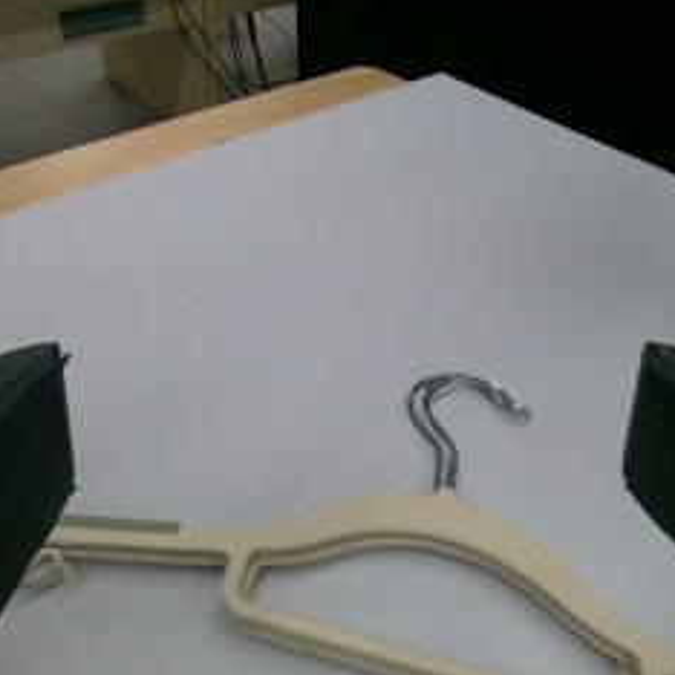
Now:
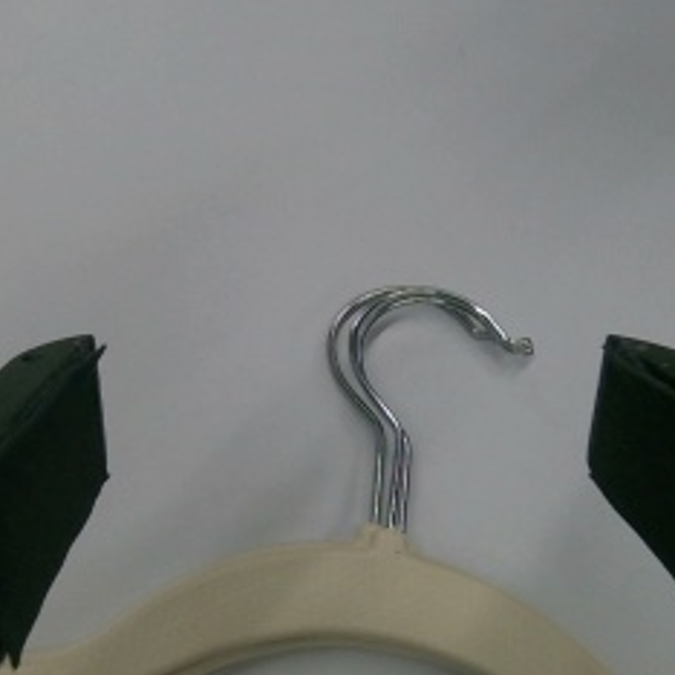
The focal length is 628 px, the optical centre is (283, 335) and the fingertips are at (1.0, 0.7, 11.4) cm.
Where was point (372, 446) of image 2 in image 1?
[434, 460]
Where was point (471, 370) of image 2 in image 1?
[493, 426]
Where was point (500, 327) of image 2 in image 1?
[512, 399]
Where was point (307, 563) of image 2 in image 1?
[399, 506]
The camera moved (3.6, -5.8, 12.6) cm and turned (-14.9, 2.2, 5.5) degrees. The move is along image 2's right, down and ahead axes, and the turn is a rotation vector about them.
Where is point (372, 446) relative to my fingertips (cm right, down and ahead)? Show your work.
Same point in image 1: (434, 460)
Lens distortion: small
Corrected for the turn = (434, 460) rotated by (14.9, -2.2, -5.5) degrees = (410, 281)
Parallax in y = 281 - 446 = -165 px
Pixels from centre = 281 - 335 = -54 px
Depth = (focal length * move down - pixels from centre * move ahead) / parallax = (628 * (-5.8) - (-54) * 12.6) / (-165) = (-3642.4 - (-680.4)) / (-165) = -2962 / (-165) = 18.0 cm
Right of the camera = (x - centre x) * depth / focal length = (372 - 283) * 18.0 / 628 = 2.6 cm
Down from the camera = (y - centre y) * depth / focal length = (446 - 335) * 18.0 / 628 = 3.2 cm
Offset = (right, down, depth) - fingertips = (2.6, 3.2, 18.0) - (1.0, 0.7, 11.4) = (1.6, 2.5, 6.6) cm
Would closing now pinch that exact spot? no
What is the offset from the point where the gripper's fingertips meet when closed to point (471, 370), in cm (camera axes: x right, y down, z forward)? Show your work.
Same point in image 1: (493, 426)
Lens distortion: small
Corrected for the turn = (493, 426) rotated by (14.9, -2.2, -5.5) degrees = (466, 243)
Parallax in y = 243 - 370 = -127 px
Pixels from centre = 243 - 335 = -92 px
Depth = (focal length * move down - pixels from centre * move ahead) / parallax = (628 * (-5.8) - (-92) * 12.6) / (-127) = (-3642.4 - (-1159.2)) / (-127) = -2483.2 / (-127) = 19.6 cm
Right of the camera = (x - centre x) * depth / focal length = (471 - 283) * 19.6 / 628 = 5.9 cm
Down from the camera = (y - centre y) * depth / focal length = (370 - 335) * 19.6 / 628 = 1.1 cm
Offset = (right, down, depth) - fingertips = (5.9, 1.1, 19.6) - (1.0, 0.7, 11.4) = (4.9, 0.4, 8.2) cm
Would closing now pinch that exact spot? no
